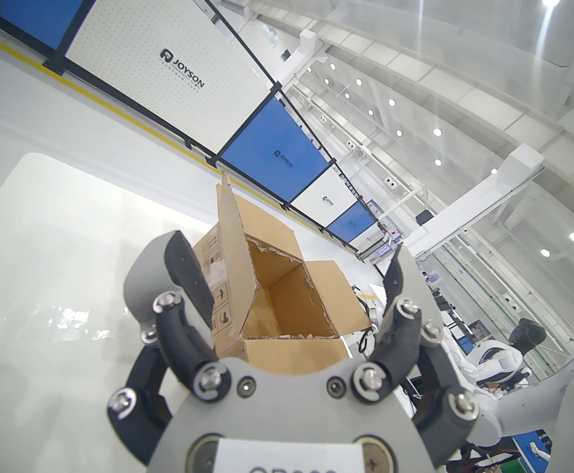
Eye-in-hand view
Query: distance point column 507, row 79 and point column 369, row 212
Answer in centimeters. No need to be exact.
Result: 646
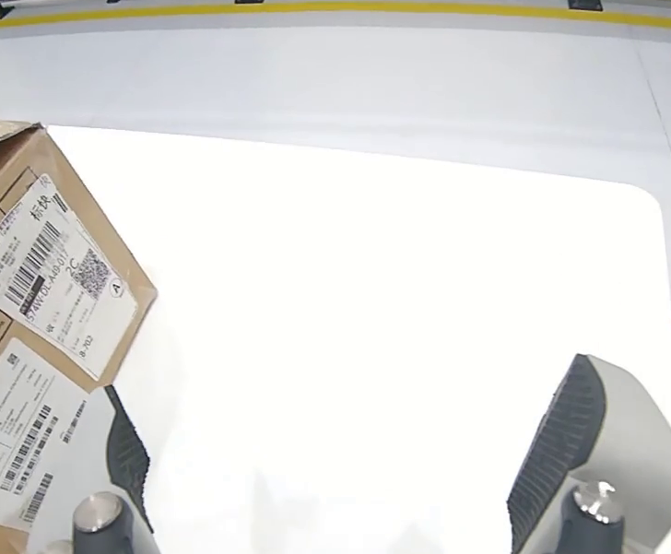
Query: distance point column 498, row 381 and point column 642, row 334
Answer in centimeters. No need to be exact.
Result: 12
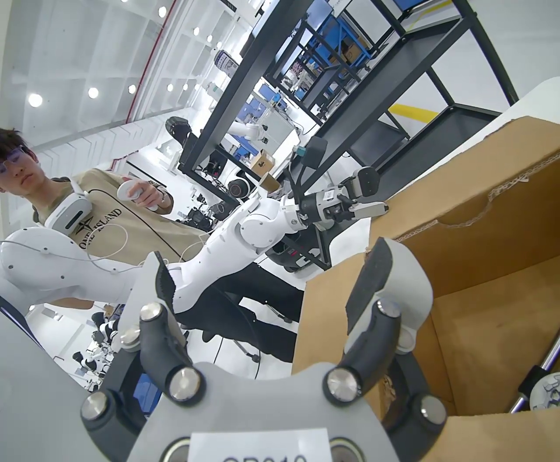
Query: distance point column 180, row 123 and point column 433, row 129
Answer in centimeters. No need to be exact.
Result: 146
